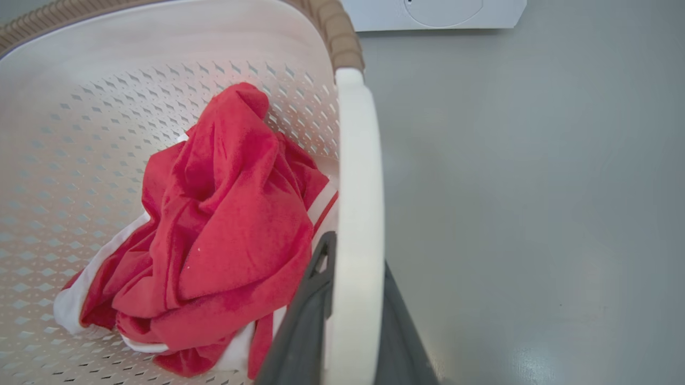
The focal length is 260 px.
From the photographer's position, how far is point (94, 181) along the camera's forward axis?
23.2 centimetres

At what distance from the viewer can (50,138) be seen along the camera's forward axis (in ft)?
0.673

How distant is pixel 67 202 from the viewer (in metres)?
0.221

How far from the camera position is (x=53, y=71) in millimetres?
181

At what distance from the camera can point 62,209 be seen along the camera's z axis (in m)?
0.219
